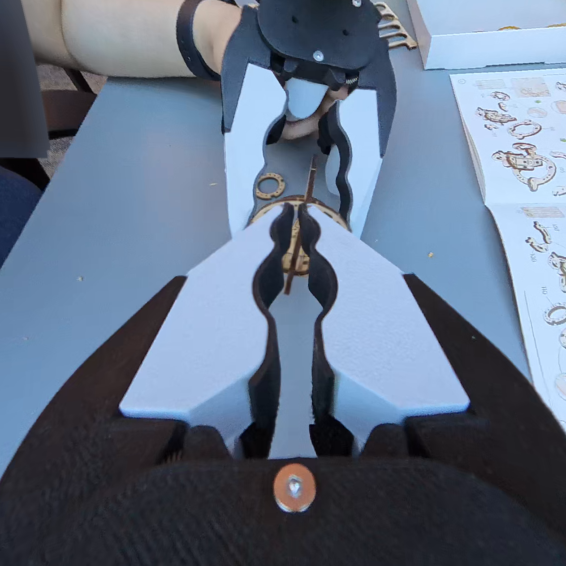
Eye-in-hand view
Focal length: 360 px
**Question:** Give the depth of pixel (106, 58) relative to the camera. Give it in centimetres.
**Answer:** ~33.7cm

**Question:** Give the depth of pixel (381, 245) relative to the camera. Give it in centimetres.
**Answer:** ~24.4cm

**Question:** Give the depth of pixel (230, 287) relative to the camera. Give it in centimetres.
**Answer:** ~9.3cm

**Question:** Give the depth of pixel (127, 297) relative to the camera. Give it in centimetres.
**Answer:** ~25.2cm

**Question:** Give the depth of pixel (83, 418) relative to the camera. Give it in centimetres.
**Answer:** ~6.8cm

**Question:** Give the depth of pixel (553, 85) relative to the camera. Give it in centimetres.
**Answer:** ~28.4cm

